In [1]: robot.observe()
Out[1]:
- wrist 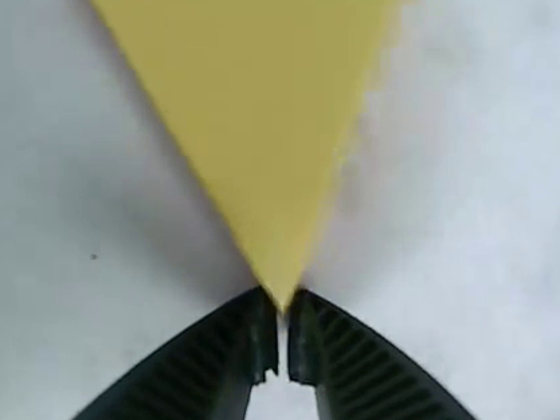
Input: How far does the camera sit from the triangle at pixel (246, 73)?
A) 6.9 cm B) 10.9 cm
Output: B
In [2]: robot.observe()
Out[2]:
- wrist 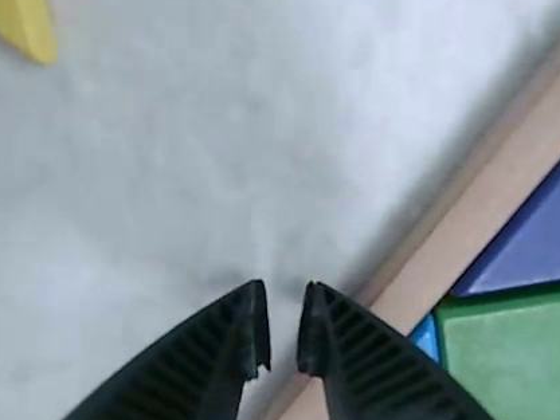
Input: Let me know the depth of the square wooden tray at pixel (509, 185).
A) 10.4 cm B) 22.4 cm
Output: A
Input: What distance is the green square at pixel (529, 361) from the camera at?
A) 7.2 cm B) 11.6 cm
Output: B
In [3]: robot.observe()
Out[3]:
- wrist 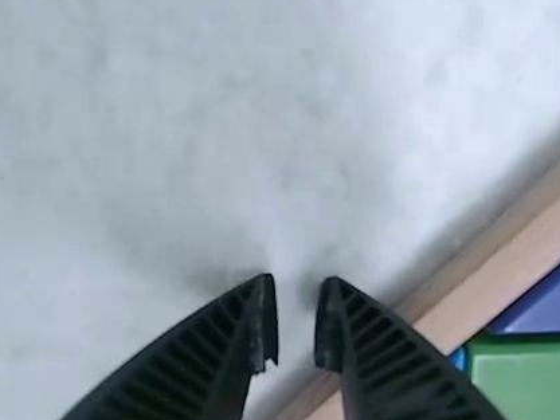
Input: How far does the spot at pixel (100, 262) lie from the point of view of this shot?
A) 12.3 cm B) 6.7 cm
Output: A
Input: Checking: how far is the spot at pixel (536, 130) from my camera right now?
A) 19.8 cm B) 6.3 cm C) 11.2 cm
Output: C
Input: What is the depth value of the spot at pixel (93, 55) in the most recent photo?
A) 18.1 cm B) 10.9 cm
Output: B
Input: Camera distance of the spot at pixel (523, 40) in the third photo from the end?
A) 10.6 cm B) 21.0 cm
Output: A
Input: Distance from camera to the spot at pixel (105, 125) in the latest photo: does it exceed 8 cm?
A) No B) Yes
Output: B
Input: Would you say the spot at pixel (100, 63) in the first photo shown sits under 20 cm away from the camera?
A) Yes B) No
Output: A
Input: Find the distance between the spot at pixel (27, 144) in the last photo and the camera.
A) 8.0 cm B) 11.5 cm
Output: B
